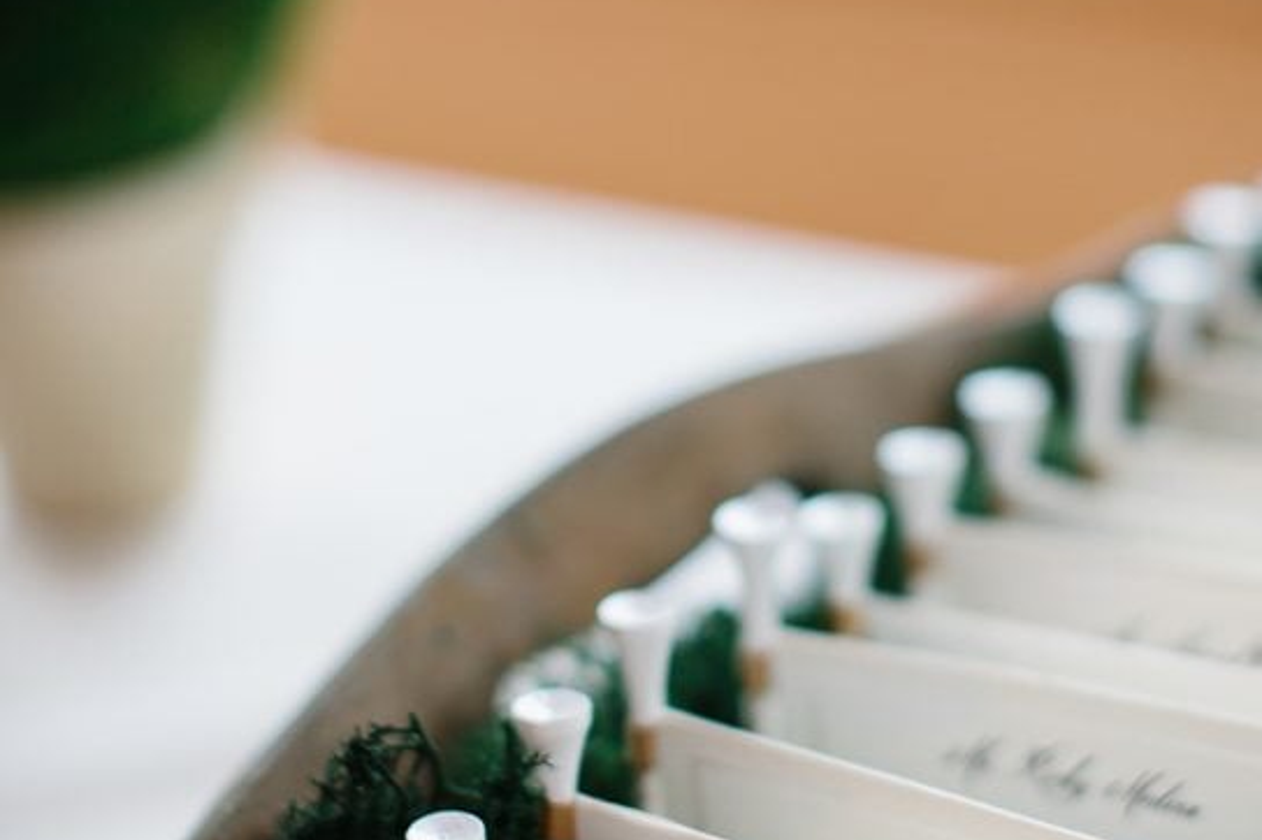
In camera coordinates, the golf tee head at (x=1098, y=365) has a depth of 530mm.
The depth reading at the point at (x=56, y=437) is 660mm.
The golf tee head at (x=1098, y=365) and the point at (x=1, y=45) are 189mm apart.
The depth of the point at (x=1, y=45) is 594mm.
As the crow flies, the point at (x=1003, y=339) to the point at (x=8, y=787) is 172mm.
